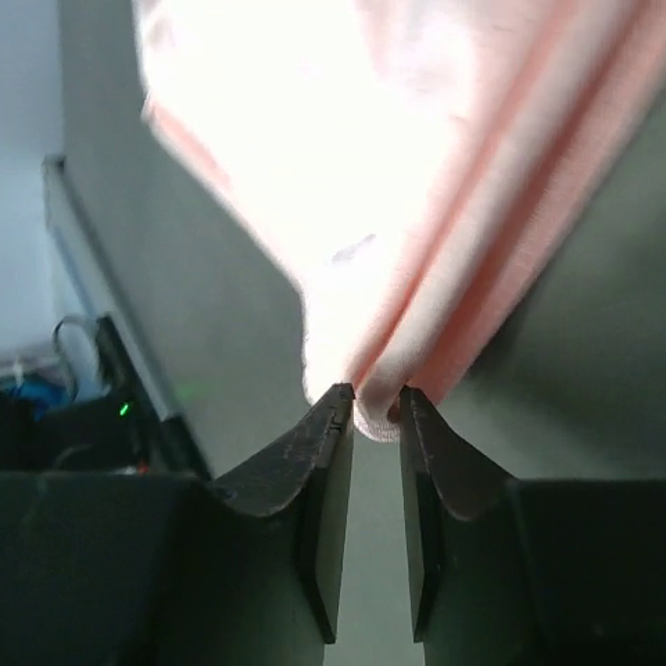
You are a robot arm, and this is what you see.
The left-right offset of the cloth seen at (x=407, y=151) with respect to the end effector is 0.3 inches right.
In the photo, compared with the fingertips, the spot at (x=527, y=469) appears lower.
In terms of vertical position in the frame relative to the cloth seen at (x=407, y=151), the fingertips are further down.
